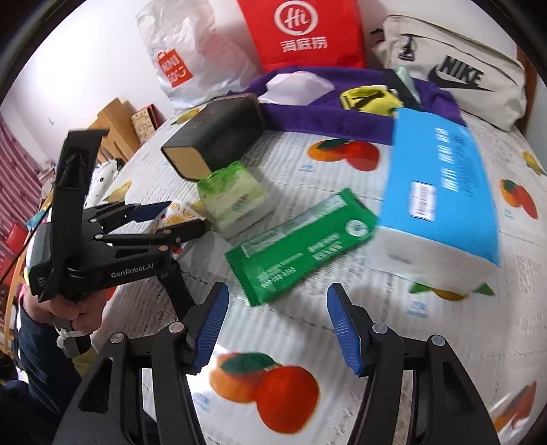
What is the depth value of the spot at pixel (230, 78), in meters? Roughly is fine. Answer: 0.37 meters
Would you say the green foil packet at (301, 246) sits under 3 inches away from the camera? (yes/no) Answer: No
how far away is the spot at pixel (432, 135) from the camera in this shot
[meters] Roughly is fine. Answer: 0.12 meters
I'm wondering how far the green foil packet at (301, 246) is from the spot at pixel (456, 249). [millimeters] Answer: 112 millimeters
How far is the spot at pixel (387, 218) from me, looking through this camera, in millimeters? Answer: 104 millimeters
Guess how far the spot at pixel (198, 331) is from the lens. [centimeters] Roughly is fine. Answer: 7 centimeters
